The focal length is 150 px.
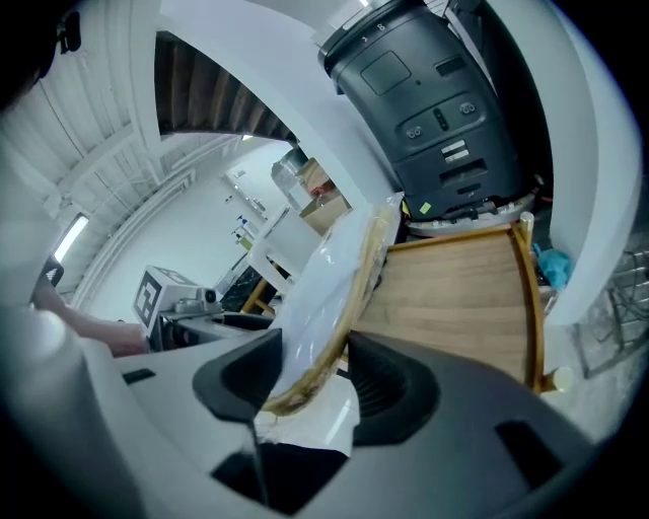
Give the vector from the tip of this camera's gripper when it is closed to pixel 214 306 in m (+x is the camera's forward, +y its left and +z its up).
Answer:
(0.079, 0.135, -0.013)

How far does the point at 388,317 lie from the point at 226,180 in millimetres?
3706

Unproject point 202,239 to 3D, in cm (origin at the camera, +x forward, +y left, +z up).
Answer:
(250.6, 216.8, 37.0)

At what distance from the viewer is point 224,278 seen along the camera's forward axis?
21.96 inches

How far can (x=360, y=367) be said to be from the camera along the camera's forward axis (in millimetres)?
76

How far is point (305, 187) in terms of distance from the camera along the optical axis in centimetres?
134.7

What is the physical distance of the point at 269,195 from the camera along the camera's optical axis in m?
3.25

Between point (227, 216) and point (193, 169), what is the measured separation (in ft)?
3.66

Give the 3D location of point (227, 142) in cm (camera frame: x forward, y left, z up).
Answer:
(228.5, 171.7, 225.3)

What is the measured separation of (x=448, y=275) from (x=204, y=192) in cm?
367.7

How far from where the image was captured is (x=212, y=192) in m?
2.63

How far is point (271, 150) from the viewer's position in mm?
3280

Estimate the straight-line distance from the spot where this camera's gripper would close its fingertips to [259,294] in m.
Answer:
0.47

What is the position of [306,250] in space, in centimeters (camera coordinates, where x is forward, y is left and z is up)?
(37.7, 2.5, 2.1)

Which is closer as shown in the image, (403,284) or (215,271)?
(403,284)

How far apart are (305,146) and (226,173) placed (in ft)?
10.45

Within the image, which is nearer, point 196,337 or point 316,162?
point 196,337

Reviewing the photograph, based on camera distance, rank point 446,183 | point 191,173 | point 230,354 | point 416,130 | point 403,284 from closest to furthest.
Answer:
point 230,354
point 403,284
point 416,130
point 446,183
point 191,173

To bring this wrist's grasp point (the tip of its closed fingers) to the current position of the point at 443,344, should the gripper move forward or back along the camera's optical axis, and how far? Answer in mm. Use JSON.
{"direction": "forward", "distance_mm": 64}

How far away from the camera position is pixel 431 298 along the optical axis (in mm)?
231

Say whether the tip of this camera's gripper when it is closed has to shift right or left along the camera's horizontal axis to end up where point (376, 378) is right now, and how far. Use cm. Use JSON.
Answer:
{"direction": "right", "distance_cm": 3.7}

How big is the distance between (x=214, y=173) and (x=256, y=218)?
1351 mm

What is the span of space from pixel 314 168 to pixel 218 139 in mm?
2436

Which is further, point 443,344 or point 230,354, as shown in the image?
point 443,344

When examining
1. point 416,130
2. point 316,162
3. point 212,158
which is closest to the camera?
point 416,130

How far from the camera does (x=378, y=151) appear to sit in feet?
2.79

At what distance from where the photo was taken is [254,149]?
3.07 metres
